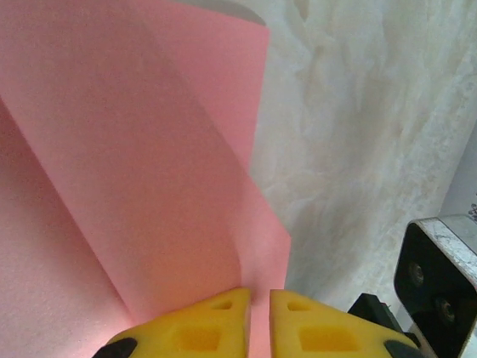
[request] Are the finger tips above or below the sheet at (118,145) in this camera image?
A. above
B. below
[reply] B.
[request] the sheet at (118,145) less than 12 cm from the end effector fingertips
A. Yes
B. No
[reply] A.
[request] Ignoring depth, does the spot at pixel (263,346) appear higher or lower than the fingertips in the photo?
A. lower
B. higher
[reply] A.
